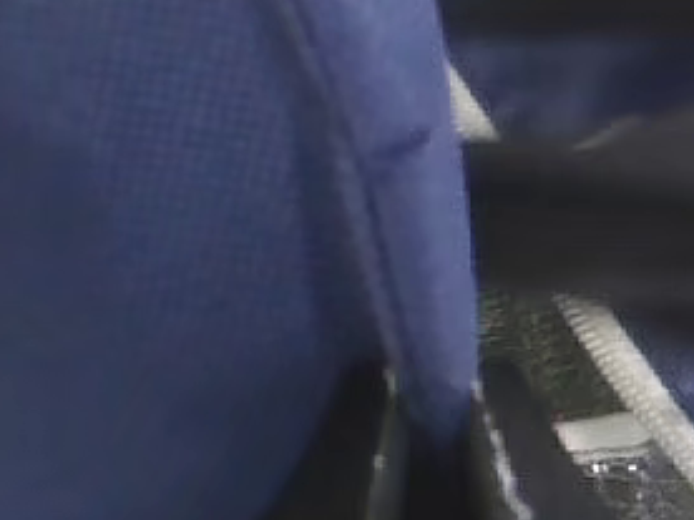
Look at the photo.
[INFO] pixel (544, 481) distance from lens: 10.1 cm
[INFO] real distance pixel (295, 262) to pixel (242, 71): 1.9 cm
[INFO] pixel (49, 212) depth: 10.8 cm
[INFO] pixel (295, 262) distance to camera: 11.2 cm
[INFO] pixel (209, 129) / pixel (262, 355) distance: 2.4 cm
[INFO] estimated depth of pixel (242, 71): 10.3 cm
